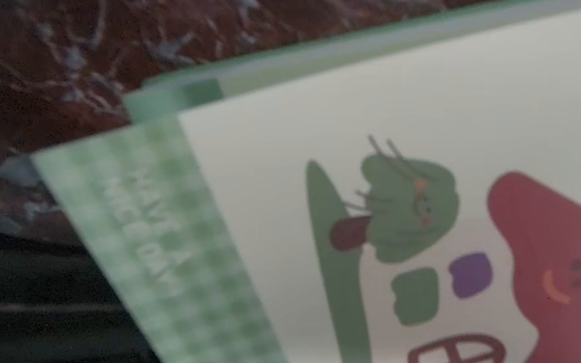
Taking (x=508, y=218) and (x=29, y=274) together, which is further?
(x=29, y=274)

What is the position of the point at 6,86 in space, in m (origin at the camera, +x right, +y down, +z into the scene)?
(-0.054, -0.017, 0.105)

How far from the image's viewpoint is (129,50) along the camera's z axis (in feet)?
0.30

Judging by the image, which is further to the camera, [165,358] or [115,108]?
[115,108]

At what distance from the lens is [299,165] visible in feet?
0.23

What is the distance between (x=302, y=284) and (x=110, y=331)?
2.9 cm

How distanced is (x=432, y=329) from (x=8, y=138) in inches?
3.82

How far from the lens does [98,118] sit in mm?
101

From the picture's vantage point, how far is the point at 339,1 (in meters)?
0.07

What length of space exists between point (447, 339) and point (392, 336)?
0.01 m

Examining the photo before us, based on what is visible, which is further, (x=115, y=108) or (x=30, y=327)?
(x=115, y=108)

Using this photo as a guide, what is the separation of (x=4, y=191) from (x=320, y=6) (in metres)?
0.09

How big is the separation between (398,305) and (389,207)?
0.78 inches

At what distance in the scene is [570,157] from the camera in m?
0.06

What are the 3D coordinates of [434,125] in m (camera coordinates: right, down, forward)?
(0.022, -0.008, 0.064)

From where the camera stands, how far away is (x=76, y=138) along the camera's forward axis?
10.6 centimetres

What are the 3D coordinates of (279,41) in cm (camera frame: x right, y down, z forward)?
(-0.1, -2.3, 8.2)

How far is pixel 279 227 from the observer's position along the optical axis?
2.91 inches

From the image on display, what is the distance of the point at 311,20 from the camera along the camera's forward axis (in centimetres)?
7.8

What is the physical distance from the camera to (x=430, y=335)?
0.08 metres

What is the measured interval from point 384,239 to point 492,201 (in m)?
0.02
